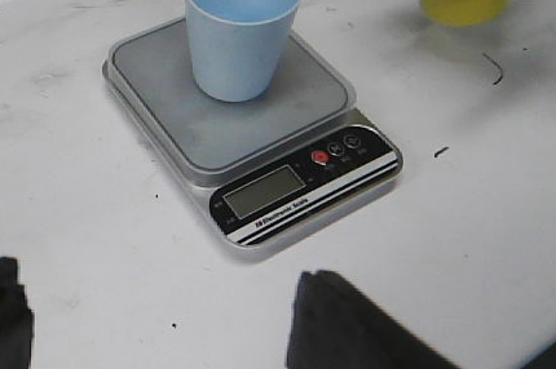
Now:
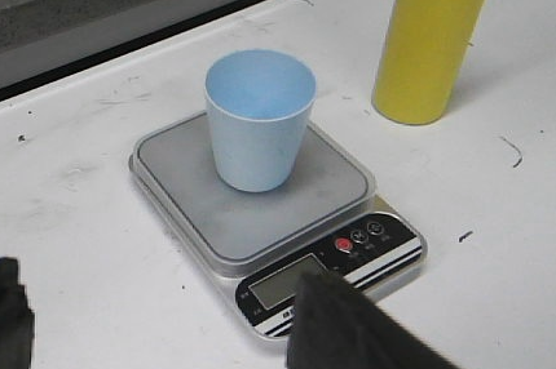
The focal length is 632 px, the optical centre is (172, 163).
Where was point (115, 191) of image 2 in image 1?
[89, 99]
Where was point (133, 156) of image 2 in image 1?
[108, 63]
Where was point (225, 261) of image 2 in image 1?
[200, 170]
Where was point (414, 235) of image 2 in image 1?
[390, 149]
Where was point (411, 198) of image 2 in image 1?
[390, 112]
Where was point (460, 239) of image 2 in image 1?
[436, 154]
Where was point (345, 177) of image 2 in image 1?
[325, 89]
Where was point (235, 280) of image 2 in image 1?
[209, 190]
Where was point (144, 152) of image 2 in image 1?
[119, 59]
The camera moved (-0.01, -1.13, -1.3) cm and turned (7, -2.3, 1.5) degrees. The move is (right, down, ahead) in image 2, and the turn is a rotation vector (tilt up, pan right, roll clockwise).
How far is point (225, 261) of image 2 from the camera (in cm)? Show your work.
Match in image 1: (200, 170)
Lens distortion: small
Corrected for the turn = (200, 170) rotated by (-7, 2.3, -1.5) degrees = (227, 247)
Disparity in y = 247 - 261 = -14 px
Pixels from centre = 247 - 163 = 84 px
Depth = (focal length · move down - pixels from centre · move ahead) / disparity = (632 · (-1.13) - 84 · (-1.3)) / (-14) = (-714.16 - (-109.2)) / (-14) = -604.96 / (-14) = 43.2 cm
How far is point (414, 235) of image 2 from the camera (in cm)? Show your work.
Match in image 1: (390, 149)
Lens distortion: small
Corrected for the turn = (390, 149) rotated by (-7, 2.3, -1.5) degrees = (420, 221)
Disparity in y = 221 - 235 = -14 px
Pixels from centre = 221 - 163 = 58 px
Depth = (focal length · move down - pixels from centre · move ahead) / disparity = (632 · (-1.13) - 58 · (-1.3)) / (-14) = (-714.16 - (-75.4)) / (-14) = -638.76 / (-14) = 45.6 cm
